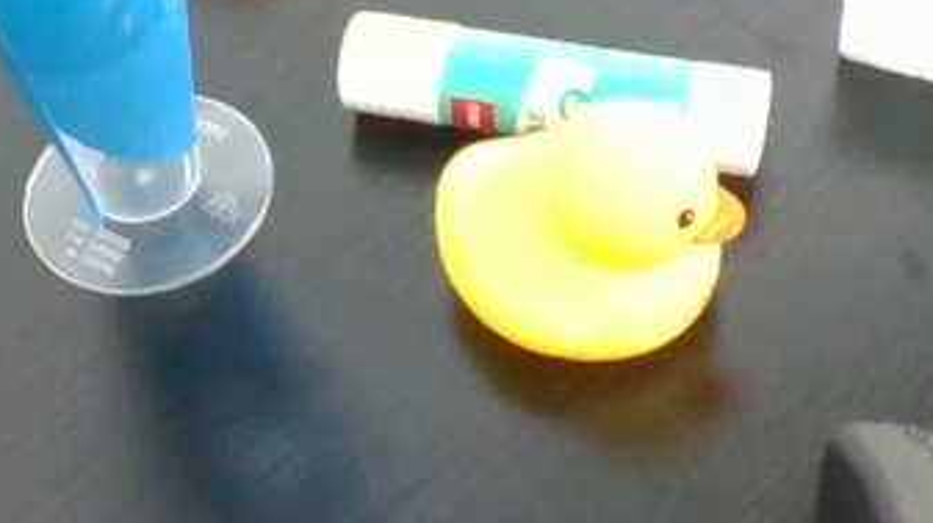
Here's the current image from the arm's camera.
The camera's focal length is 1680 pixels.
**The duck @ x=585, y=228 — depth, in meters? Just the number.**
0.288

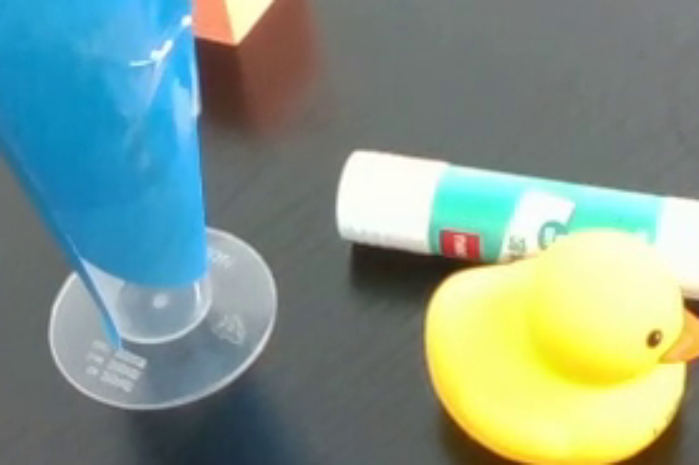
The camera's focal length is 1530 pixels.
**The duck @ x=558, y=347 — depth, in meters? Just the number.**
0.287

